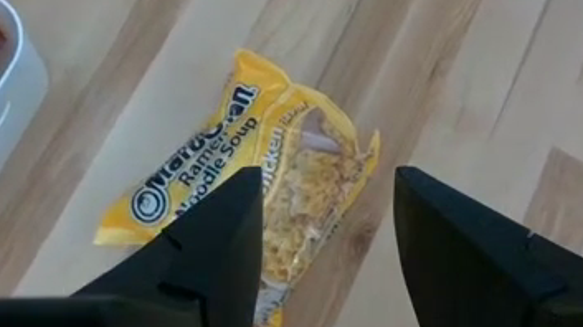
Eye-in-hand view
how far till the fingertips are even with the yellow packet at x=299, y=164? 18.1 cm.
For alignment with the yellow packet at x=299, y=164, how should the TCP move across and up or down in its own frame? Right: 0.1 cm, then down: 8.5 cm.
